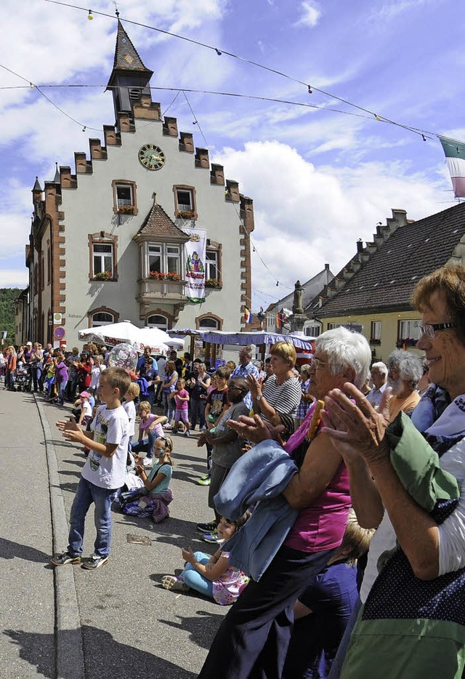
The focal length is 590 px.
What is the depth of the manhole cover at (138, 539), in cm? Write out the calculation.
Endpoints: (126, 538), (151, 541)
Actual size ≈ 25.9 cm
Size in pixels = √((151 - 126)² + (541 - 538)²) = 25 px
Distance = focal length × actual size / size in pixels = 590 × 25.9 / 25 = 611.2 cm
